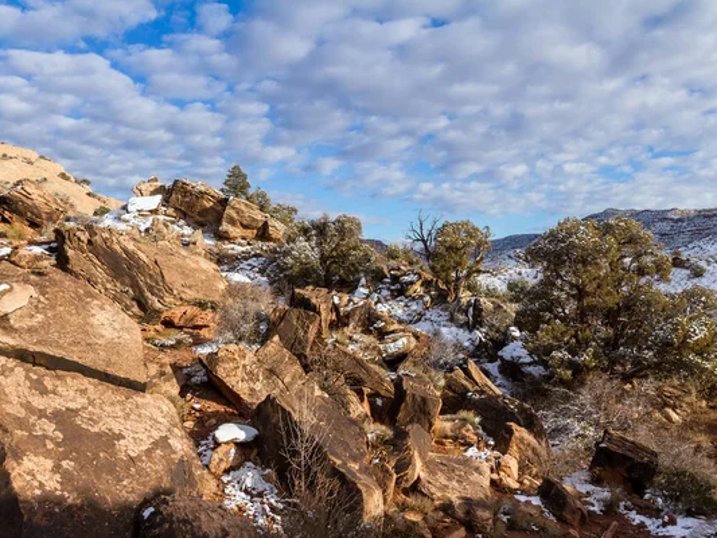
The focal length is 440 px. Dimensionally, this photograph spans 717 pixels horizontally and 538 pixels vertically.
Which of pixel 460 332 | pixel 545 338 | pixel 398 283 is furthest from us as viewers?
pixel 398 283

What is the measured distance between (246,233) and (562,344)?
75.0ft

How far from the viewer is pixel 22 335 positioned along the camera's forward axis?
7.46 meters

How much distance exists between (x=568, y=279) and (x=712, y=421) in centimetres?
700

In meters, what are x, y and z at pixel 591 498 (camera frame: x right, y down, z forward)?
(5.43, 5.35, 9.97)

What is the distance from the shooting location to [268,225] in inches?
1277

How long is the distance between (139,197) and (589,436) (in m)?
32.5

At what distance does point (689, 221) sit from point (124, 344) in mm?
89075

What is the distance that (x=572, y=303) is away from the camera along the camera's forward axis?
17466 mm

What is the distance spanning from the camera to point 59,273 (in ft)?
29.6

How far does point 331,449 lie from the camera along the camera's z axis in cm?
733

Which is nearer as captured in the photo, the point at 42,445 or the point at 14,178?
the point at 42,445

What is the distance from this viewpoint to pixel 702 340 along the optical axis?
14.2m

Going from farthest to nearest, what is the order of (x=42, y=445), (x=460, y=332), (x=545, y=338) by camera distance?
1. (x=460, y=332)
2. (x=545, y=338)
3. (x=42, y=445)

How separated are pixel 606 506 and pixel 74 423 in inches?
412

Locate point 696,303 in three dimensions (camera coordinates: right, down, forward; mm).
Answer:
(14543, 1480, 18238)

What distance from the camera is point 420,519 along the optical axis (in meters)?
7.72

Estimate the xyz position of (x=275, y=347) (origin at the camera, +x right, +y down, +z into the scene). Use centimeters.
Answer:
(-208, 197, 1104)

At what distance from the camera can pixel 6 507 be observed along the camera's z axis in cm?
448

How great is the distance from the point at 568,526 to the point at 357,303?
1058cm

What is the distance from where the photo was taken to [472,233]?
26.1 m

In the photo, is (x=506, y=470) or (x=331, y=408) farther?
(x=506, y=470)

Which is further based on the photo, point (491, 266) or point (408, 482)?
point (491, 266)
